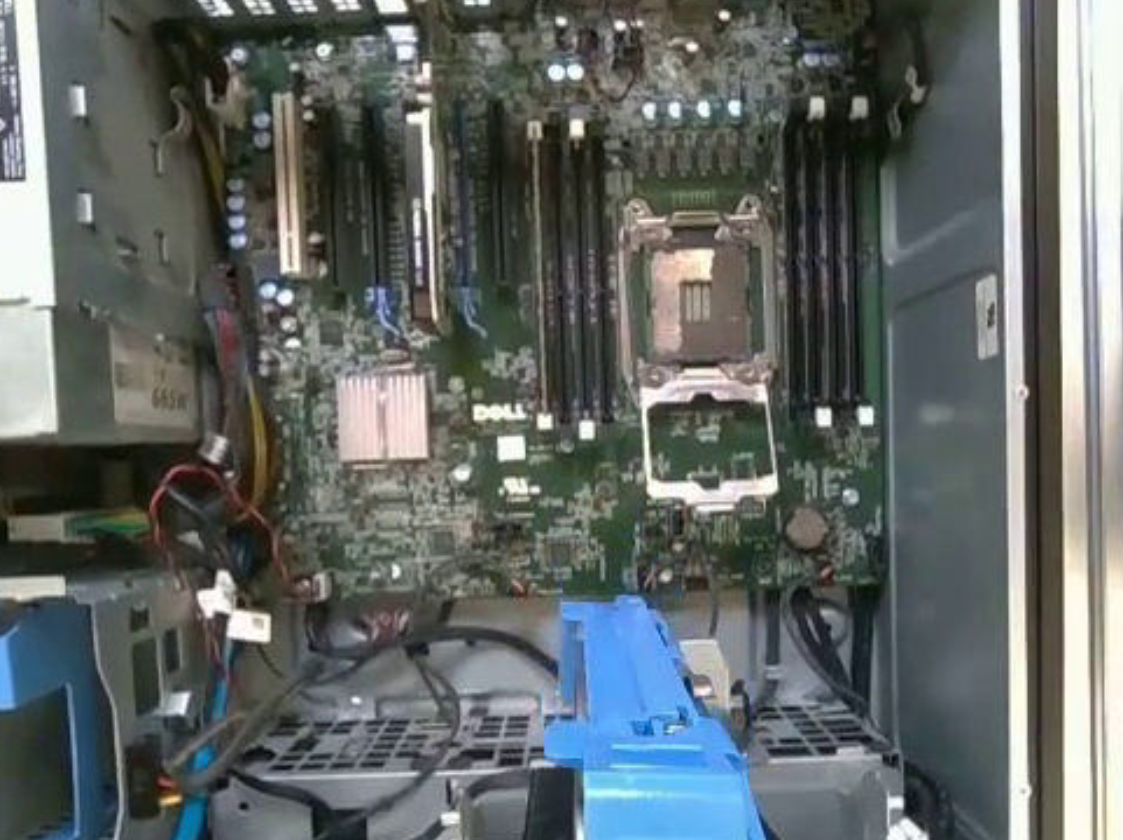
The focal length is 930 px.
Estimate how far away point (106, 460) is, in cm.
43.8
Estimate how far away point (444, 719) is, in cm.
47.4
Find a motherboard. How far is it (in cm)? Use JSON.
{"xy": [554, 243], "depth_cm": 45.7}
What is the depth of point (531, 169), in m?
0.45
